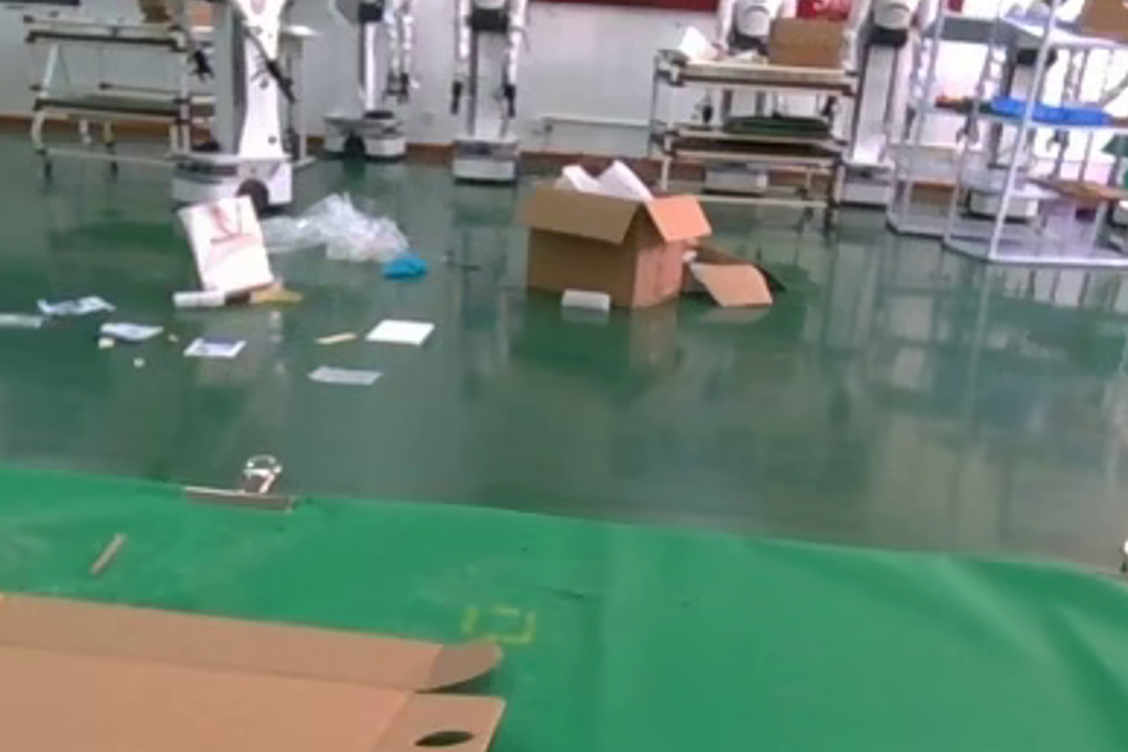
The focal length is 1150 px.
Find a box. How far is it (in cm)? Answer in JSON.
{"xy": [610, 246], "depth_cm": 404.6}
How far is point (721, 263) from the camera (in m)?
4.450
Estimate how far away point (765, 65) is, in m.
5.197
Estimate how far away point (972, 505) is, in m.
2.803
